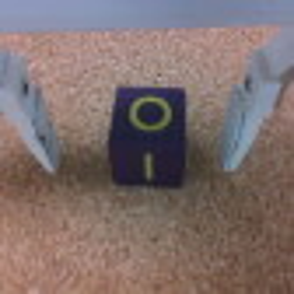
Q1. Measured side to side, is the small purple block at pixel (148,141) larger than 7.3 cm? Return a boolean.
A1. false

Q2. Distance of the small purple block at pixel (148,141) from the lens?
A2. roughly 16.0 cm

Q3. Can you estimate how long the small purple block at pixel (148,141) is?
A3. roughly 4.5 cm

